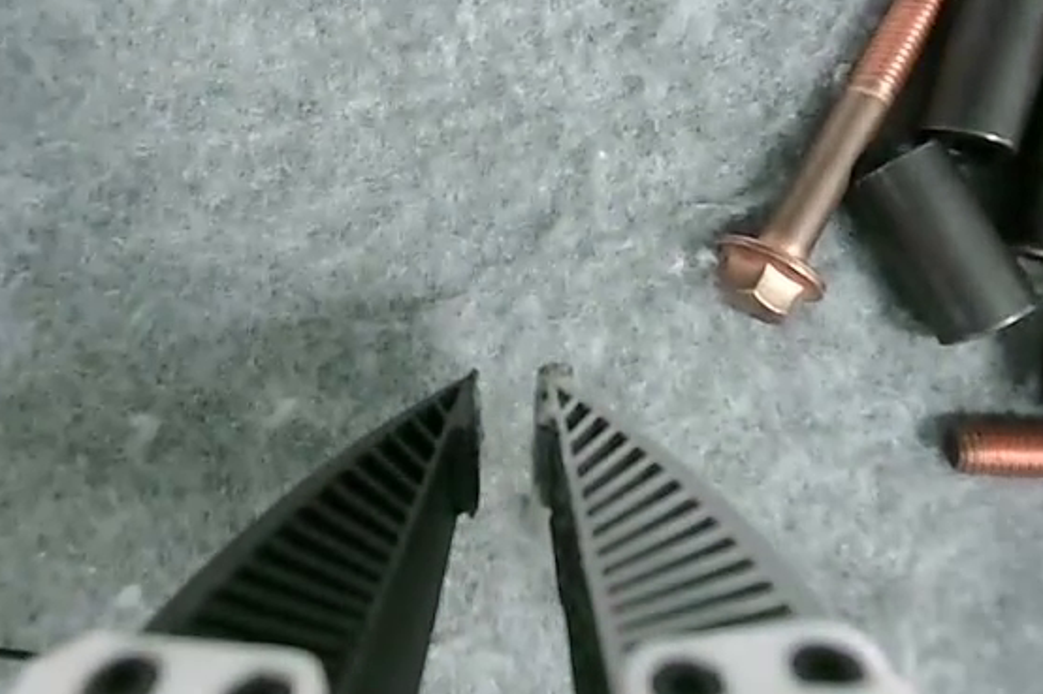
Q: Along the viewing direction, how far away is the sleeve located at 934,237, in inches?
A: Roughly 5.8in.
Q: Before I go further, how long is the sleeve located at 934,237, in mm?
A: My estimate is 34mm.
